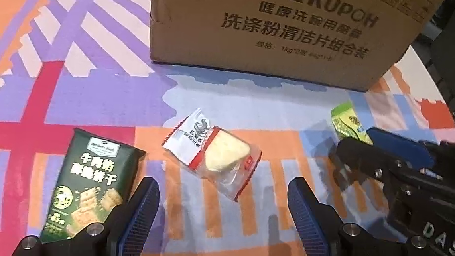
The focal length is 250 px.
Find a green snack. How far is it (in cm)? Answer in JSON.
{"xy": [346, 123], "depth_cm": 15.3}
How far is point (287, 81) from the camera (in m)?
0.224
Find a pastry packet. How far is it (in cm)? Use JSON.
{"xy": [207, 149], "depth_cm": 16.1}
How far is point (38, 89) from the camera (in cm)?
16.3
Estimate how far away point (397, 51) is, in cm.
18.5
